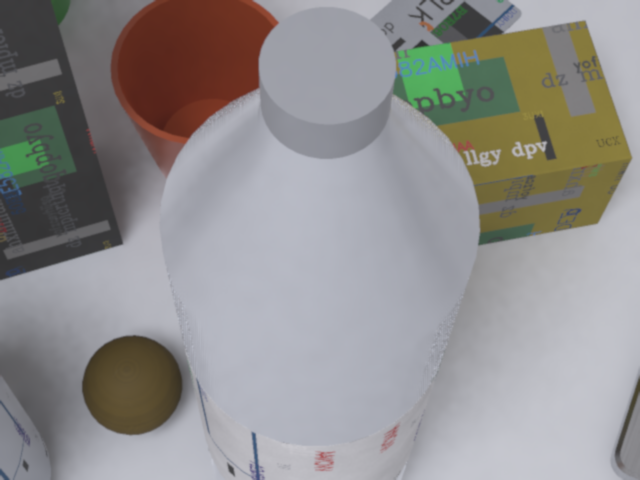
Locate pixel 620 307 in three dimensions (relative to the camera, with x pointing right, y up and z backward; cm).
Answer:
(13.9, -3.1, -59.1)

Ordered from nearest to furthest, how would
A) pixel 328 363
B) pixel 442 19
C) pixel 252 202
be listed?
pixel 252 202, pixel 328 363, pixel 442 19

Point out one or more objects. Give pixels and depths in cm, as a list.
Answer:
- bottle (317, 259): 30.9 cm
- ball (132, 385): 52.7 cm

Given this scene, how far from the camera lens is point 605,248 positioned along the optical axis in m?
0.603

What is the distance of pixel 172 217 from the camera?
0.340 meters

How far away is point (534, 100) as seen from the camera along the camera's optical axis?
1.821 ft

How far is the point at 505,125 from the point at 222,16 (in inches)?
5.41

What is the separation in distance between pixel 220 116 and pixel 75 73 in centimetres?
31.5

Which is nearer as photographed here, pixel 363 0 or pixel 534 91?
pixel 534 91

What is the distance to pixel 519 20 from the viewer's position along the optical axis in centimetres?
65.4

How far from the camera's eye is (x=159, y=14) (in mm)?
568

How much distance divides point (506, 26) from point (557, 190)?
126mm

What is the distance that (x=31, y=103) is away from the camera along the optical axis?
0.467m

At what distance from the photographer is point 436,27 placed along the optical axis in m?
0.650

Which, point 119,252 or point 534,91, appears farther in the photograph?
point 119,252

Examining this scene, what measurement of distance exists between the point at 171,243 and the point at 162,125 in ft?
0.936

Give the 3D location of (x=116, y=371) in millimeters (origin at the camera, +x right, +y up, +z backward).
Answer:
(-85, -55, -529)

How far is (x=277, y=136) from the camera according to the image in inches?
11.28
